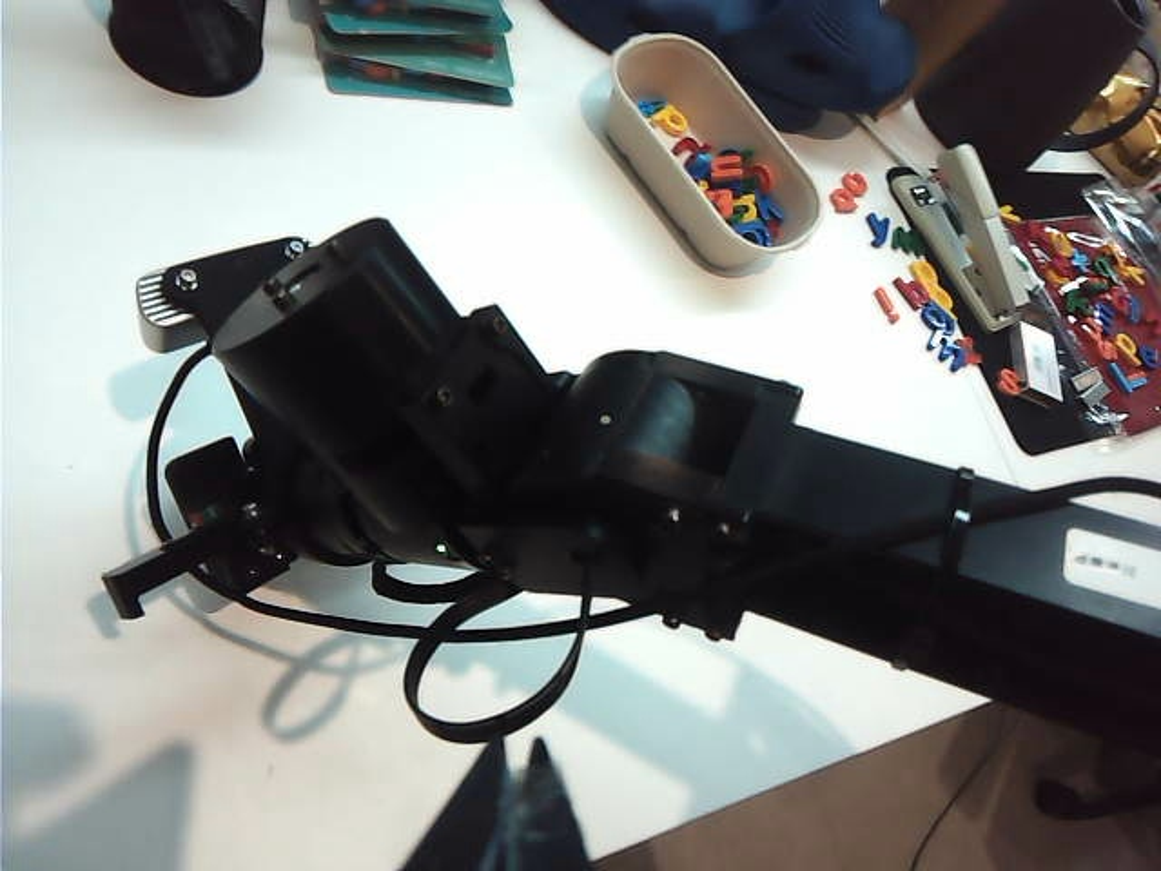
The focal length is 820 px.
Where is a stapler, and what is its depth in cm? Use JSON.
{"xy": [953, 209], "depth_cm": 72.9}
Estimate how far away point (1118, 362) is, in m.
0.76
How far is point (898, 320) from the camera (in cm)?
67.6
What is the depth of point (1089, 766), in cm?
157.4
